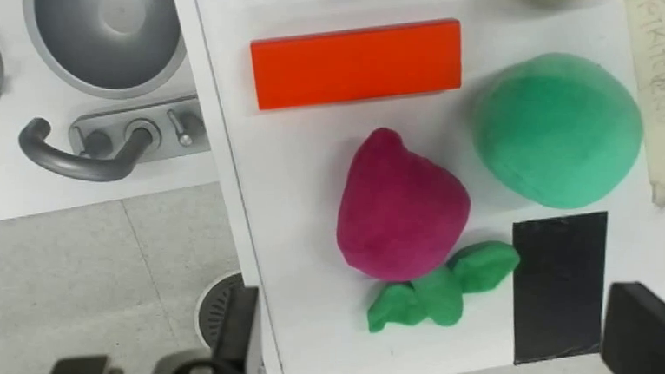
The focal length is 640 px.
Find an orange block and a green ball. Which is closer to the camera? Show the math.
Orange block: pixel (356, 64), depth ≈ 28.0 cm
Green ball: pixel (560, 130), depth ≈ 25.2 cm
Depths: 25.2 < 28.0
Closer: green ball
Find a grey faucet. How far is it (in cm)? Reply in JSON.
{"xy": [91, 166], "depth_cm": 53.7}
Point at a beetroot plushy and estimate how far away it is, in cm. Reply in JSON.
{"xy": [402, 213], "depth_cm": 27.9}
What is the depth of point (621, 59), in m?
0.296
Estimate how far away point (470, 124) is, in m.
0.307
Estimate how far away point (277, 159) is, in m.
0.306
